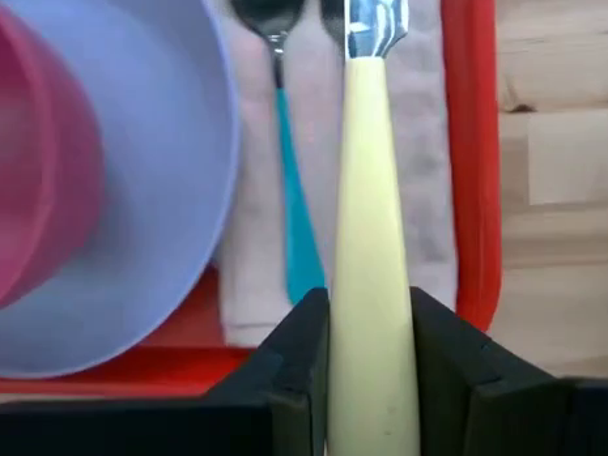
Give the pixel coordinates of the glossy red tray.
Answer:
(471, 152)

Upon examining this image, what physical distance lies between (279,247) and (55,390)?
15.4 centimetres

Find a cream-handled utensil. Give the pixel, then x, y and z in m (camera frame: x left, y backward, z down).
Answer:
(368, 244), at (-0.014, -0.091, 0.004)

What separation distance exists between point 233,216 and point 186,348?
84 mm

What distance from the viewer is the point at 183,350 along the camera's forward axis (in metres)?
0.244

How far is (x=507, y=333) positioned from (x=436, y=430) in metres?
0.164

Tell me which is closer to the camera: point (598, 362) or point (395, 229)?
point (395, 229)

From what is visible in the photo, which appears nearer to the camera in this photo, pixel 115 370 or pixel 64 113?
pixel 64 113

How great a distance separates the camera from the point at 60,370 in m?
0.225

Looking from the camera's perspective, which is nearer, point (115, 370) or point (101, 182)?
point (101, 182)

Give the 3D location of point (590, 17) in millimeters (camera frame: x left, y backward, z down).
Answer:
(-138, -198, -102)

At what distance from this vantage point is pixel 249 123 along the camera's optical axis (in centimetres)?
22.3

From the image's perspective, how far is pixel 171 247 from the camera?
23.1 cm

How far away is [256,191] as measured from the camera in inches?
8.78

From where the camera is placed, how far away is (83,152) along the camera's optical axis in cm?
18.1

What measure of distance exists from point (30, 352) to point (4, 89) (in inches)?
5.49

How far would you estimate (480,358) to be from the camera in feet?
0.213

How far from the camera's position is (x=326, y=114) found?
21.5cm

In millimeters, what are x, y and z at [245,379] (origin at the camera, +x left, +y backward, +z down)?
(8, -61, 22)
